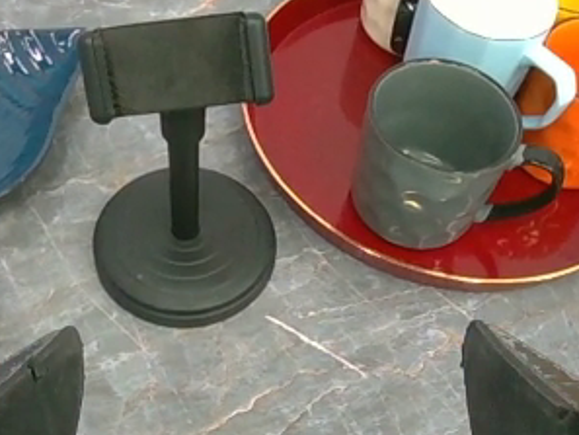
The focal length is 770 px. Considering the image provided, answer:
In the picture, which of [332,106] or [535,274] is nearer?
[535,274]

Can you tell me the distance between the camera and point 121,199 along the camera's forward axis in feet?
1.578

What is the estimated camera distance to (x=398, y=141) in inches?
19.77

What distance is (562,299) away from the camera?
490 millimetres

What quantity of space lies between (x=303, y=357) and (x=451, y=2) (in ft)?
0.757

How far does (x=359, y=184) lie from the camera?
0.486 meters

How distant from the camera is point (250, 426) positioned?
41.9 cm

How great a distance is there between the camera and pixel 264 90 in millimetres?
302

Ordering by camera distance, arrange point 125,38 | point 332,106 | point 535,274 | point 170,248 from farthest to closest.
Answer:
point 332,106 → point 535,274 → point 170,248 → point 125,38

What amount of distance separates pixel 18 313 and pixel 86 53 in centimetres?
20.9

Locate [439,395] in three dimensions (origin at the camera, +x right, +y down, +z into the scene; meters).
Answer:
(0.087, 0.104, 0.441)

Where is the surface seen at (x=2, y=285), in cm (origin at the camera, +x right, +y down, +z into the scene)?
(-17.2, 4.1, 45.3)

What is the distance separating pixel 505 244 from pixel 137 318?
24.2cm

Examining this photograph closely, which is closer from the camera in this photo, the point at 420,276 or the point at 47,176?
the point at 420,276

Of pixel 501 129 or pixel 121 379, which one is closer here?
pixel 121 379

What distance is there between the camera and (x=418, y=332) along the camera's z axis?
0.465 meters

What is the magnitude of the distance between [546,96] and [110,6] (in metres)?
0.338

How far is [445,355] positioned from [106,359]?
0.657 ft

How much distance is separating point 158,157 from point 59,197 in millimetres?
72

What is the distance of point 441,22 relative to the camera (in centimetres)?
46.4

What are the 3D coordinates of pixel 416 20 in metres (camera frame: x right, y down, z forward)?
(0.080, -0.125, 0.492)

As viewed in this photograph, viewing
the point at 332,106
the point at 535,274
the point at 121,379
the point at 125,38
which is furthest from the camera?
the point at 332,106

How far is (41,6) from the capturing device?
596 millimetres
